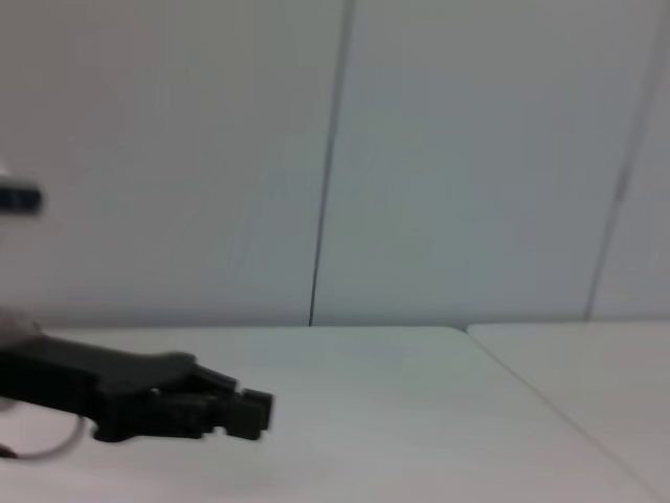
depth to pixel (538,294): 33.3 inches
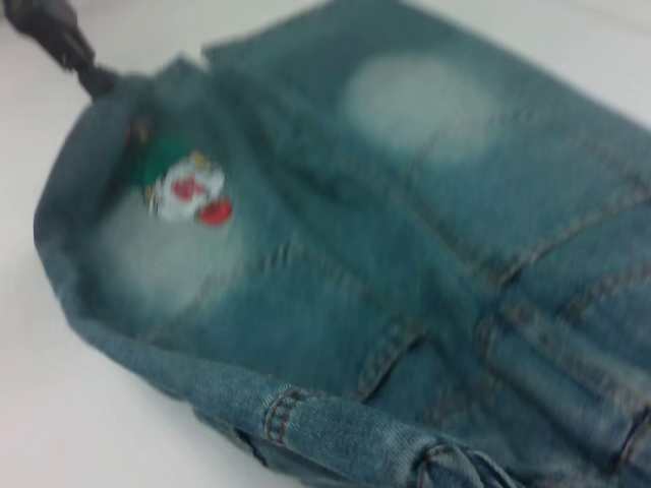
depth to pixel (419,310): 13.5 inches
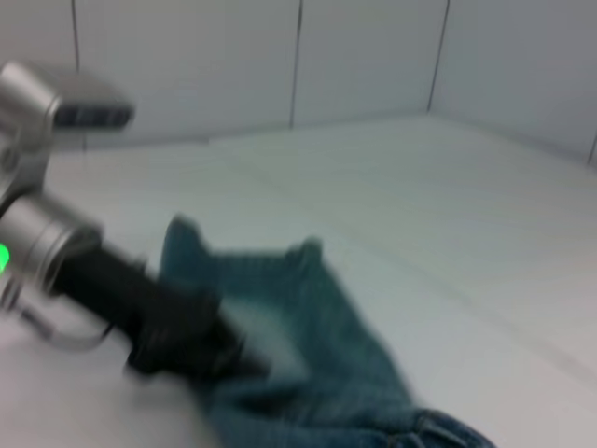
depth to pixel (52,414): 16.0 inches
